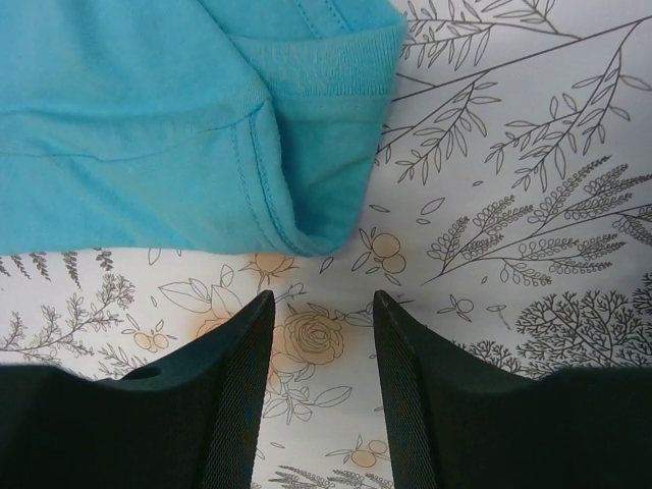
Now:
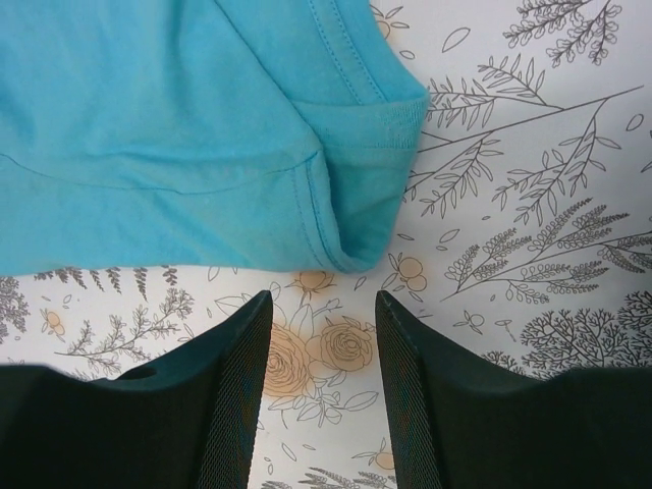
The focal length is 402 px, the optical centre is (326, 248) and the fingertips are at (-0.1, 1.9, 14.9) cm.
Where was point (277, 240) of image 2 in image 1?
[219, 217]
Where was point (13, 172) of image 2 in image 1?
out of view
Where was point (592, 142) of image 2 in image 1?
[615, 82]
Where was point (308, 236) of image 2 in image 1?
[254, 212]
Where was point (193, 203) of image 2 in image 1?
[115, 172]
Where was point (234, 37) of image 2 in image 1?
out of view
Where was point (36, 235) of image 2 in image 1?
out of view
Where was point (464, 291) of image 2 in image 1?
[450, 273]
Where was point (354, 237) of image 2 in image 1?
[316, 210]
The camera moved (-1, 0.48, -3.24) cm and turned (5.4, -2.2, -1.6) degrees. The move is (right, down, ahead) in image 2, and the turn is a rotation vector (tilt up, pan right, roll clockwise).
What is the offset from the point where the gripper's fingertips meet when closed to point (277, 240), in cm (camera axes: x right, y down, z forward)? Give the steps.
In image 1: (219, 217)
Lens distortion: small
Without the rotation = (219, 217) rotated by (-5.4, 2.2, 1.6) degrees = (236, 252)
Parallax in x = 236 - 277 = -41 px
Pixels from centre = 236 - 326 = -90 px
Depth = (focal length × move right - pixels from centre × move ahead) / parallax = (402 × (-1) - (-90) × (-3.24)) / (-41) = (-402 - 291.6) / (-41) = -693.6 / (-41) = 16.9 cm
Right of the camera = (x - centre x) × depth / focal length = (277 - 326) × 16.9 / 402 = -2.1 cm
Down from the camera = (y - centre y) × depth / focal length = (240 - 248) × 16.9 / 402 = -0.3 cm
Offset = (right, down, depth) - fingertips = (-2.1, -0.3, 16.9) - (-0.1, 1.9, 14.9) = (-2.0, -2.2, 2.0) cm
Would closing now pinch that exact spot? no
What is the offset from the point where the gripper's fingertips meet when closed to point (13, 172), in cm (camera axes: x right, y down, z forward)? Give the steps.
In image 1: out of view, so can't triangulate
Estimated depth ≈ 21.8 cm
Right of the camera ≈ -17.2 cm
Down from the camera ≈ -4.2 cm
Offset = (right, down, depth) - fingertips = (-17.2, -4.2, 21.8) - (-0.1, 1.9, 14.9) = (-17.1, -6.1, 6.9) cm
Would closing now pinch that exact spot? no
